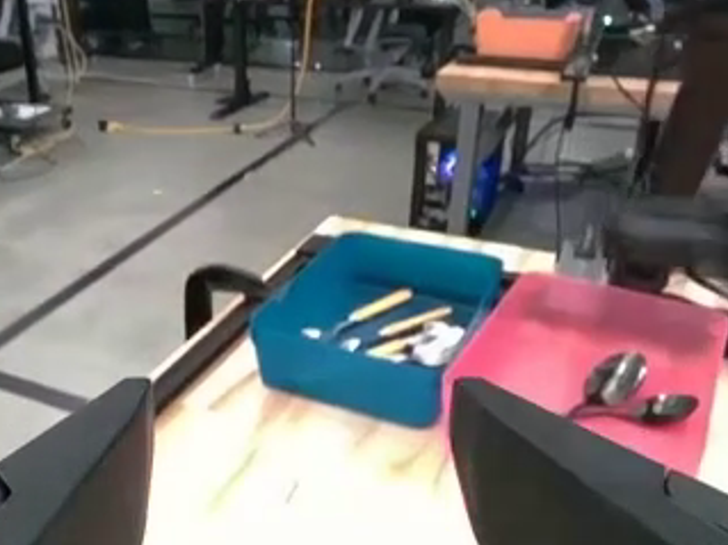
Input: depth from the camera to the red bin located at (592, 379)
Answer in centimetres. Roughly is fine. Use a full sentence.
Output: Looking through the camera, the red bin located at (592, 379) is about 71 centimetres away.
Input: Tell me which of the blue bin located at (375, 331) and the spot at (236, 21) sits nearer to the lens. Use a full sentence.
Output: Weighing the blue bin located at (375, 331) against the spot at (236, 21) for camera distance, the nearer is the blue bin located at (375, 331).
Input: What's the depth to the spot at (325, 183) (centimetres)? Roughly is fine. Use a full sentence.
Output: From the viewpoint of this photo, the spot at (325, 183) is 362 centimetres away.
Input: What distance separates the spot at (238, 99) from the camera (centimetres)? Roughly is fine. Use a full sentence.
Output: From where the picture was taken, the spot at (238, 99) is about 475 centimetres away.
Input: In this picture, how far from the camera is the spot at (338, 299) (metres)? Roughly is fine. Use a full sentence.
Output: From the viewpoint of this photo, the spot at (338, 299) is 0.83 metres away.
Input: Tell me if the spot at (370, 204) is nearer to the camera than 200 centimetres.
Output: No.
